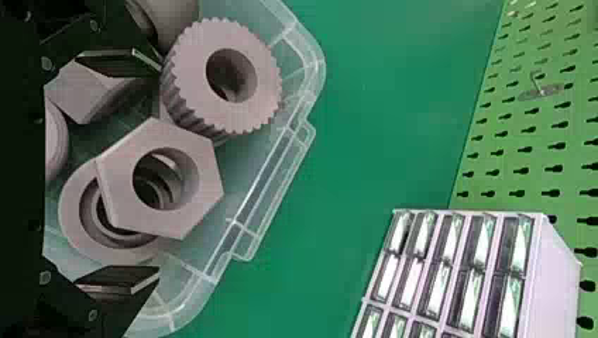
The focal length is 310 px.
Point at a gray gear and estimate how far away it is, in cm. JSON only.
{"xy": [220, 83], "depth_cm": 31.7}
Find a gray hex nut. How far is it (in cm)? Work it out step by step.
Location: (158, 138)
Edge pixels: (145, 122), (174, 237)
Size in pixels = √((174 − 145)² + (237 − 122)²) = 119 px
Physical size ≈ 9.1 cm
Distance = focal length × physical size ÷ size in pixels = 310 × 9.1 ÷ 119 = 23.7 cm
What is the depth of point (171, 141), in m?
0.241
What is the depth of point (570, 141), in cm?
53.7
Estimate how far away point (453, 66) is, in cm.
70.5
